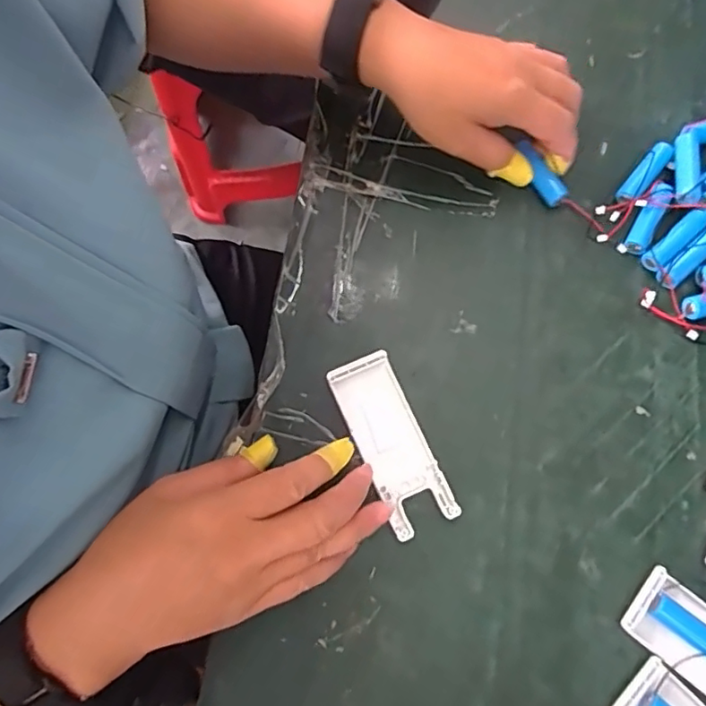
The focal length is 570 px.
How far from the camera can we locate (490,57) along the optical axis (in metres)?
0.329

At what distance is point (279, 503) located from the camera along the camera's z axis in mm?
284

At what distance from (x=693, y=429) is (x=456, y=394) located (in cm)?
14.3

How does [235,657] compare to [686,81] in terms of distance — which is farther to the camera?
[686,81]

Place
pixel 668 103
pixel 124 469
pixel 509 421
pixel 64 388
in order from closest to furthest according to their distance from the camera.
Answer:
pixel 64 388 → pixel 124 469 → pixel 509 421 → pixel 668 103

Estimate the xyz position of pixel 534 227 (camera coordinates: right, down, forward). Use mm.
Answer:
(122, -84, 381)

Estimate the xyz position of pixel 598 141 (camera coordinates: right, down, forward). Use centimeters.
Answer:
(17.3, -14.9, 39.9)

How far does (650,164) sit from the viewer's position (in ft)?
1.227

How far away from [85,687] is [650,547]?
30.6 centimetres

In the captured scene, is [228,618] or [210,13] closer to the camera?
[228,618]

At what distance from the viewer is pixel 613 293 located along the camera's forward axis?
36.6cm

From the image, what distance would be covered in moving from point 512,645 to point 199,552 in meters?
0.180

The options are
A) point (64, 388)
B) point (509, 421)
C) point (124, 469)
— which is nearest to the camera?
point (64, 388)

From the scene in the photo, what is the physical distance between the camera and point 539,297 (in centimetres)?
36.7

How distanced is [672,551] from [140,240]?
1.132 feet

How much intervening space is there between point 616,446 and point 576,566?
75 millimetres

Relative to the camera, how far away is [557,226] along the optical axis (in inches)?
15.02

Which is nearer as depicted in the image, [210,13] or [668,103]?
[210,13]

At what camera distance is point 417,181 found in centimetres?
39.3

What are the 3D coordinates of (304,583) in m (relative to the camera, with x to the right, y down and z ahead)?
(-0.026, 0.121, 0.298)

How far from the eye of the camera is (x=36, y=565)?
0.913 ft

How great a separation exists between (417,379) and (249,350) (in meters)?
0.202

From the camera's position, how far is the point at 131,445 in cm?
31.7
